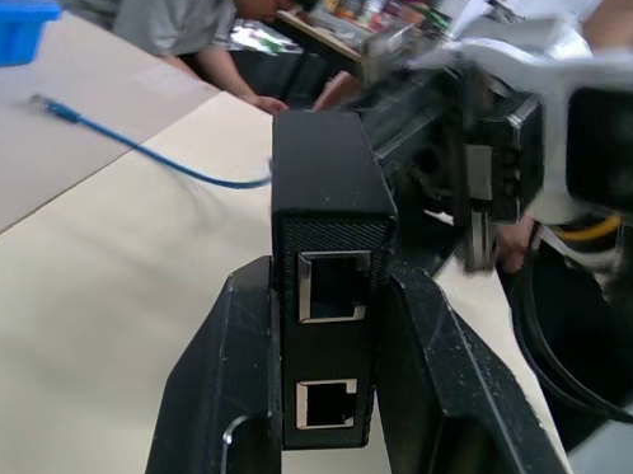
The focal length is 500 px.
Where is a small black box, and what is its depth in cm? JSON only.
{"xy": [332, 201], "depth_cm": 7.9}
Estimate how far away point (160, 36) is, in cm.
112.6
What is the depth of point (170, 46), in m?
1.179
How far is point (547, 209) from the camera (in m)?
0.176
